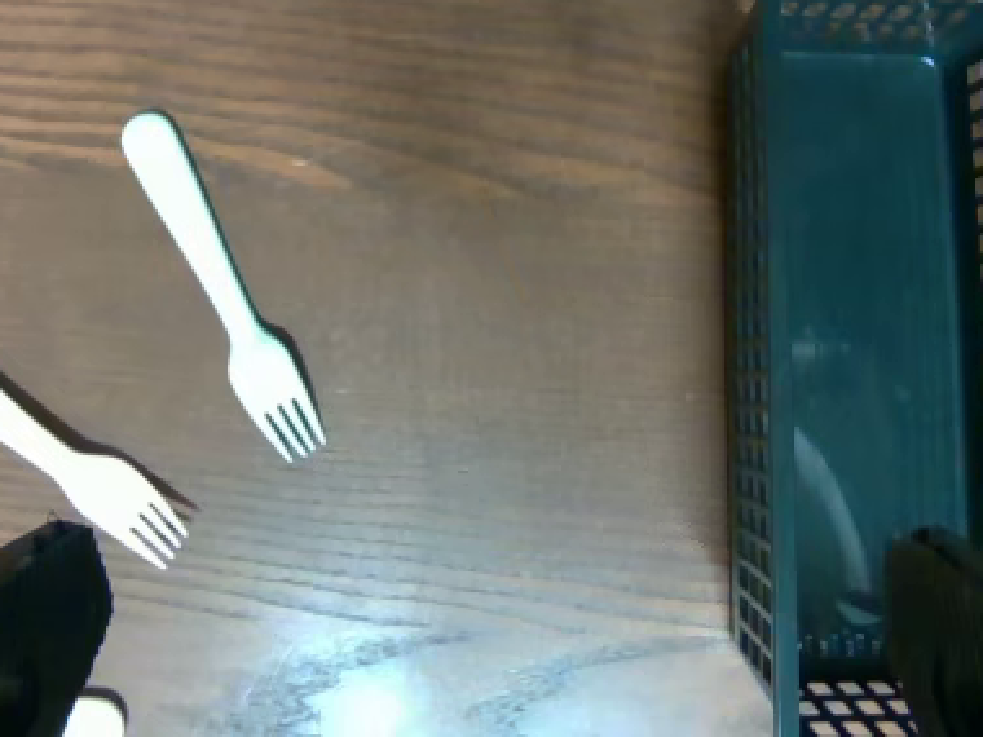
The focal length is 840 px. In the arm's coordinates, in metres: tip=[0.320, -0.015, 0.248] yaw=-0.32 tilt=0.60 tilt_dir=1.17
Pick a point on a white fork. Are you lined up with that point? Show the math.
White fork: at (262, 371)
Going straight down, the gripper lands at: (446, 442)
Gap right in the image ≈ -0.077 m
Gap up in the image ≈ 0.028 m
Image right, in the arm's axes = (cos(yaw), sin(yaw)) = (cos(-0.32), sin(-0.32)) = (0.949, -0.315)
Image up, in the arm's axes = (-sin(yaw), cos(yaw)) = (0.315, 0.949)
Move = gap right × image right + gap up × image up = -0.077 × (0.949, -0.315) + 0.028 × (0.315, 0.949) = (-0.064, 0.051) m
Target = tip + move = (0.320, -0.015) + (-0.064, 0.051) = (0.256, 0.036) m
Length of the move = √((-0.064)² + 0.051²) = 0.082 m
Lined up (within 0.02 m)? 0.082 ≥ 0.02, so no
